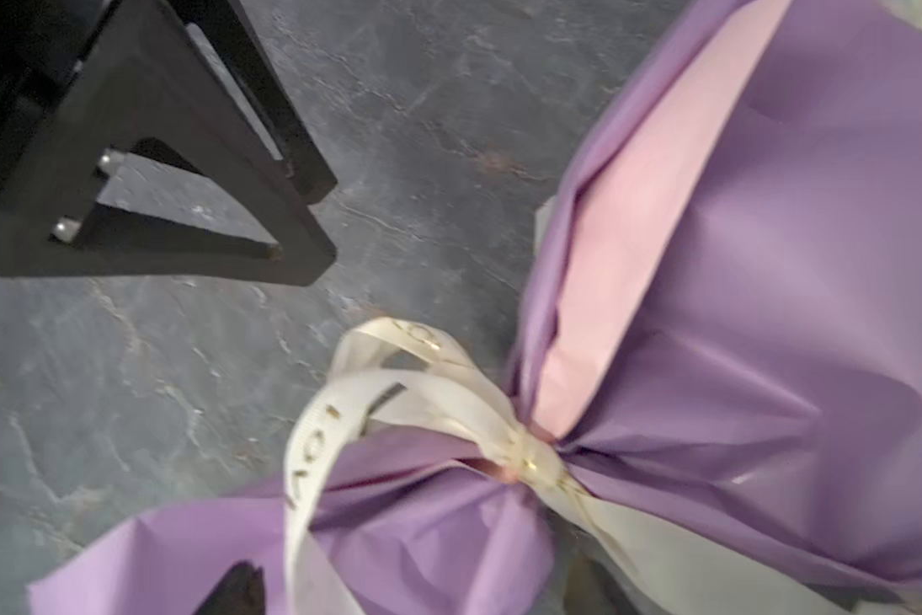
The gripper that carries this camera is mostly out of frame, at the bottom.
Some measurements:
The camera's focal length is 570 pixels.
how far is the cream ribbon at (x=723, y=592) in front of gripper along the direction its pointing
(A) 38 millimeters (B) 64 millimeters (C) 22 millimeters
A
Compared with the jaws, is the cream ribbon at (x=723, y=592) on the left or the right?
(A) right (B) left
A
